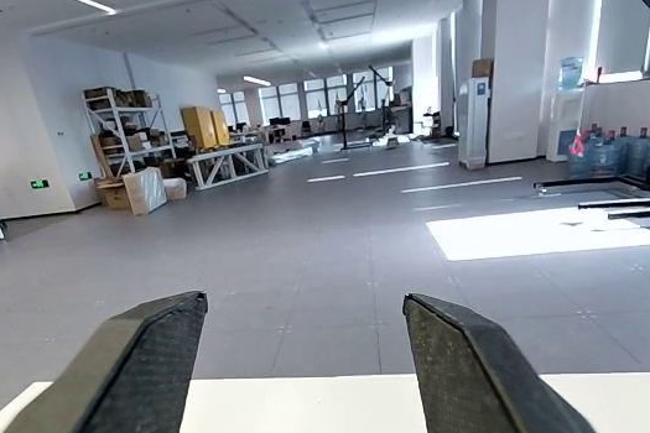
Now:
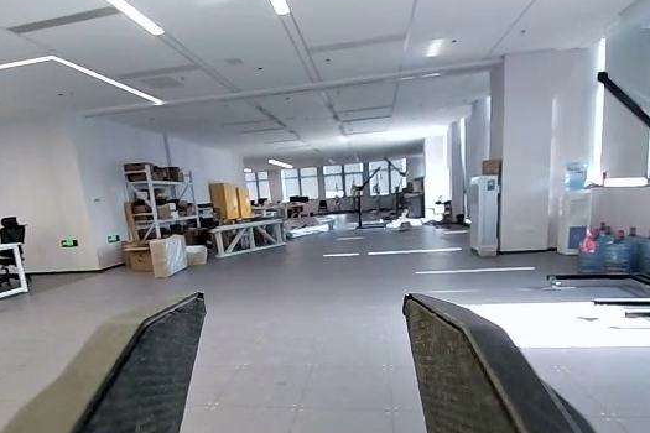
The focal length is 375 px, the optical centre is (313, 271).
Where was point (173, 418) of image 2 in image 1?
on the gripper
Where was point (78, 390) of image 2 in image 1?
on the gripper
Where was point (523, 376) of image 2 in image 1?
on the gripper
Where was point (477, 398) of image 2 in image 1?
on the gripper
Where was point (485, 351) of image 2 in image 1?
on the gripper
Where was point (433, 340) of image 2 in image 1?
on the gripper
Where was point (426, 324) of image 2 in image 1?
on the gripper
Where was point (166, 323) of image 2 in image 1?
on the gripper
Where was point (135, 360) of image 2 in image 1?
on the gripper
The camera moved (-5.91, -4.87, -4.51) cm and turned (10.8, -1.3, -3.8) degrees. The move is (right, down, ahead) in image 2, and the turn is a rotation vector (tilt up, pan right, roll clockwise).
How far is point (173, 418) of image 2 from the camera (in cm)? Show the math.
In image 1: it moves with the camera, so can't triangulate
Depth: about 8.1 cm
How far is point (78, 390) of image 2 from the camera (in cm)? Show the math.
In image 1: it moves with the camera, so can't triangulate
Depth: about 5.7 cm
